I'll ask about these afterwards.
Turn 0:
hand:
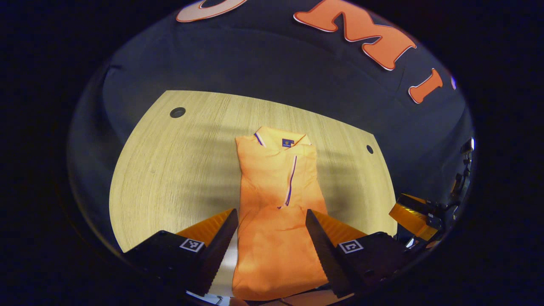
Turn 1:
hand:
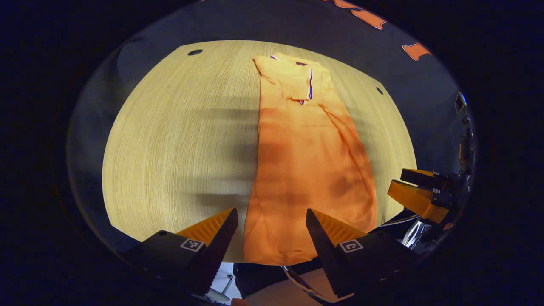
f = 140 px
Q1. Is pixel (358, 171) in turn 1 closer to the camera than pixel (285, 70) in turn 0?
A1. Yes.

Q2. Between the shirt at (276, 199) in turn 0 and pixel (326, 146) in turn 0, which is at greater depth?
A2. Pixel (326, 146) in turn 0.

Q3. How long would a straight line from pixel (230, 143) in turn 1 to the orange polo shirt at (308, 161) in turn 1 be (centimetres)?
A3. 14.7 cm.

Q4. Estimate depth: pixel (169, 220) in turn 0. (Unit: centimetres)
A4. 21.1 cm.

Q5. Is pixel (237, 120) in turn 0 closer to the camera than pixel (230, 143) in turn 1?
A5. No.

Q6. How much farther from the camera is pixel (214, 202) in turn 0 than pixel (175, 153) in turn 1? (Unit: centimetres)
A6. 7.0 cm.

